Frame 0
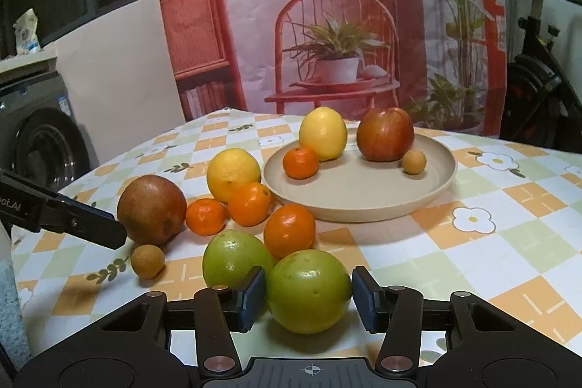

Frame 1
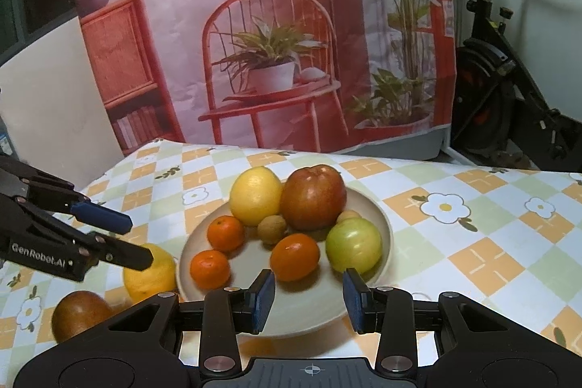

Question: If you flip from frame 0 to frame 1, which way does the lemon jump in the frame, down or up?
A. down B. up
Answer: A

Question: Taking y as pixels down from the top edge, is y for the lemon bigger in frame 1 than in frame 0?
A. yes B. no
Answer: A

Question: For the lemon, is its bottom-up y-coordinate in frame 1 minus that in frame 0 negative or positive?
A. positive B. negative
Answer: B

